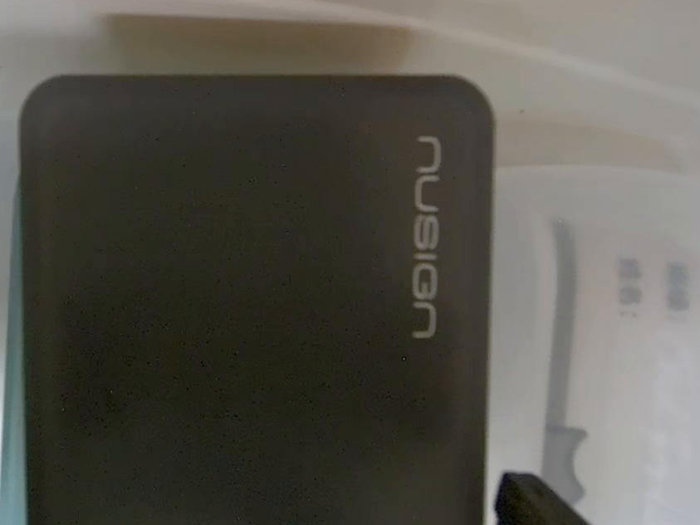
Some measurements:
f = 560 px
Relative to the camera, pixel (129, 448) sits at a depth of 3.4 in.
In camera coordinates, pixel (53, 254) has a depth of 3.1 in.
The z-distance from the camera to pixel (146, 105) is 3.1 in.
